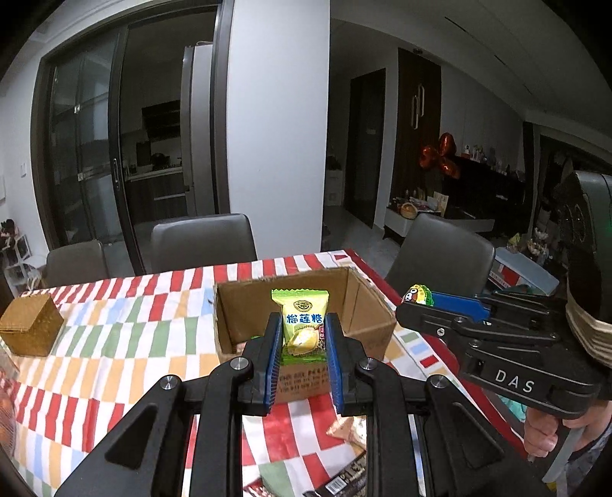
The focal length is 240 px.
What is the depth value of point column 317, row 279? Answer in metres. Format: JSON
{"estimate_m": 0.398}
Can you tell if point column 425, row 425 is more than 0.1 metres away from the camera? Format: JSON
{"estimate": false}
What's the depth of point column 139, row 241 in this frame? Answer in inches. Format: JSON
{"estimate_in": 97.3}
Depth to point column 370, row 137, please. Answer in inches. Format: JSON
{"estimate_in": 106.2}
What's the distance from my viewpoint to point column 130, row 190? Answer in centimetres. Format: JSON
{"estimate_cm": 262.3}
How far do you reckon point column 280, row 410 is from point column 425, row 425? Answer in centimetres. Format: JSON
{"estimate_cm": 32.6}
